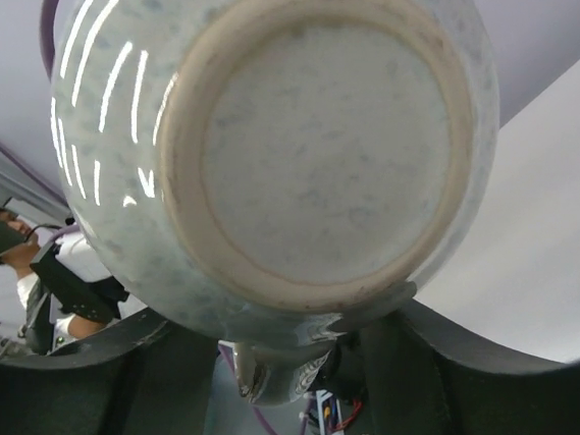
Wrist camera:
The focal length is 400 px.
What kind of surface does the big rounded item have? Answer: Glossy with faint grey-blue speckles
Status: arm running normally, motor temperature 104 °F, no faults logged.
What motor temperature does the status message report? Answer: The status message reports a motor temperature of 104 °F.
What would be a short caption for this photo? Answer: Ceramic piece seen close up from its base
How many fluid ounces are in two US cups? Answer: 16 fluid ounces
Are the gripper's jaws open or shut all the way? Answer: They are partly open, with a gap between them.
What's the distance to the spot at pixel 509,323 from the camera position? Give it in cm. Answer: around 42.4cm
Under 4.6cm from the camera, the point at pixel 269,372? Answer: no
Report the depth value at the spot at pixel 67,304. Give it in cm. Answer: around 45.9cm
